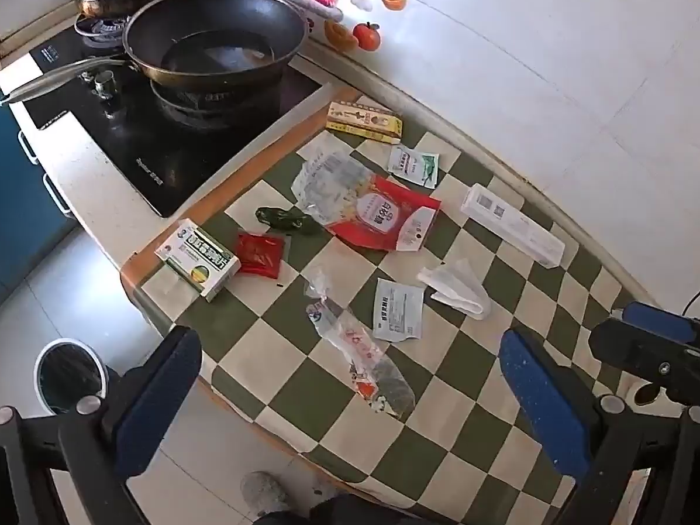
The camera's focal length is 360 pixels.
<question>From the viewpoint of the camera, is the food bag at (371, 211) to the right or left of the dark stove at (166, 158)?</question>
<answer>Right.</answer>
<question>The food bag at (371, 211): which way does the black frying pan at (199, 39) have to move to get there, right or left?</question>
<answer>Right.</answer>
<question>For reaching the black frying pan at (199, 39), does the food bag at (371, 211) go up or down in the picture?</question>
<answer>Up.</answer>
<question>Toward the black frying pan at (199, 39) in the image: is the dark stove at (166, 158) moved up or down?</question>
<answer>Up.</answer>
